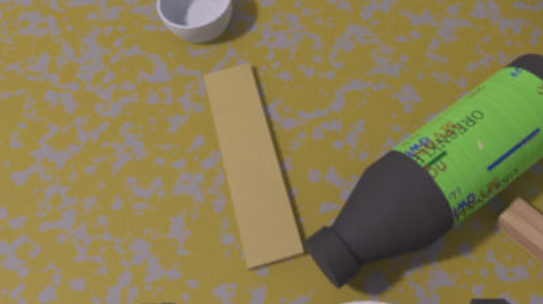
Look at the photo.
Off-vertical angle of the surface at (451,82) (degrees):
90
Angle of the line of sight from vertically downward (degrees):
30
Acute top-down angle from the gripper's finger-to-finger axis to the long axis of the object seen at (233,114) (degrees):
76
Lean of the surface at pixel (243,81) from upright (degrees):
90
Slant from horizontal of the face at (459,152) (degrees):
9
